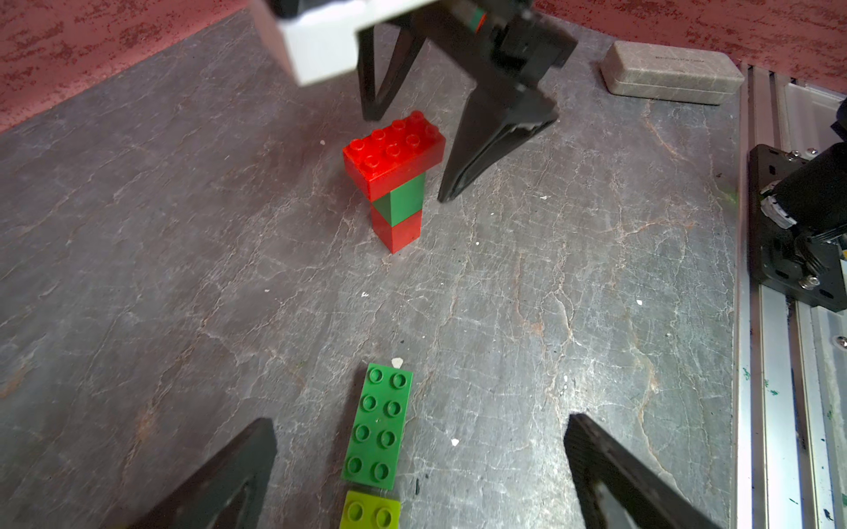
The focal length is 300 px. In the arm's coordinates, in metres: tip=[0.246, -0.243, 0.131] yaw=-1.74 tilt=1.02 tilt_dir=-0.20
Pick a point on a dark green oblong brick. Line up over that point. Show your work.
Dark green oblong brick: at (378, 426)
Where the gripper would land: (412, 444)
Offset right in the picture ≈ -0.022 m
Offset up in the picture ≈ 0.008 m
Picture right, in the arm's axes = (cos(yaw), sin(yaw)) = (cos(-1.74), sin(-1.74)) = (-0.168, -0.986)
Picture up, in the arm's axes = (-sin(yaw), cos(yaw)) = (0.986, -0.168)
Move = offset right × picture right + offset up × picture up = -0.022 × (-0.168, -0.986) + 0.008 × (0.986, -0.168) = (0.012, 0.020) m
Target = tip + move = (0.246, -0.243) + (0.012, 0.020) = (0.258, -0.223) m
Distance to move = √(0.012² + 0.020²) = 0.023 m
Lined up before moving (within 0.02 m)? 0.023 ≥ 0.02, so no
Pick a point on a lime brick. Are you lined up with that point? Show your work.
Lime brick: at (371, 510)
Where the gripper would land: (412, 444)
Offset right in the picture ≈ -0.023 m
Offset up in the picture ≈ -0.031 m
Picture right, in the arm's axes = (cos(yaw), sin(yaw)) = (cos(-1.74), sin(-1.74)) = (-0.168, -0.986)
Picture up, in the arm's axes = (-sin(yaw), cos(yaw)) = (0.986, -0.168)
Move = offset right × picture right + offset up × picture up = -0.023 × (-0.168, -0.986) + (-0.031) × (0.986, -0.168) = (-0.027, 0.028) m
Target = tip + move = (0.246, -0.243) + (-0.027, 0.028) = (0.219, -0.215) m
Distance to move = √((-0.027)² + 0.028²) = 0.039 m
Lined up (within 0.02 m)? 0.039 ≥ 0.02, so no
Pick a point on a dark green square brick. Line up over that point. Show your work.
Dark green square brick: at (402, 196)
Where the gripper would land: (412, 444)
Offset right in the picture ≈ -0.010 m
Offset up in the picture ≈ 0.146 m
Picture right, in the arm's axes = (cos(yaw), sin(yaw)) = (cos(-1.74), sin(-1.74)) = (-0.168, -0.986)
Picture up, in the arm's axes = (-sin(yaw), cos(yaw)) = (0.986, -0.168)
Move = offset right × picture right + offset up × picture up = -0.010 × (-0.168, -0.986) + 0.146 × (0.986, -0.168) = (0.146, -0.015) m
Target = tip + move = (0.246, -0.243) + (0.146, -0.015) = (0.392, -0.258) m
Distance to move = √(0.146² + (-0.015)²) = 0.147 m
Lined up before moving (within 0.02 m)? 0.147 ≥ 0.02, so no
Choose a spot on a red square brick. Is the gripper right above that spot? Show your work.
Red square brick: at (397, 232)
Where the gripper would land: (412, 444)
Offset right in the picture ≈ -0.014 m
Offset up in the picture ≈ 0.144 m
Picture right, in the arm's axes = (cos(yaw), sin(yaw)) = (cos(-1.74), sin(-1.74)) = (-0.168, -0.986)
Picture up, in the arm's axes = (-sin(yaw), cos(yaw)) = (0.986, -0.168)
Move = offset right × picture right + offset up × picture up = -0.014 × (-0.168, -0.986) + 0.144 × (0.986, -0.168) = (0.144, -0.010) m
Target = tip + move = (0.246, -0.243) + (0.144, -0.010) = (0.390, -0.253) m
Distance to move = √(0.144² + (-0.010)²) = 0.144 m
Lined up (within 0.02 m)? 0.144 ≥ 0.02, so no
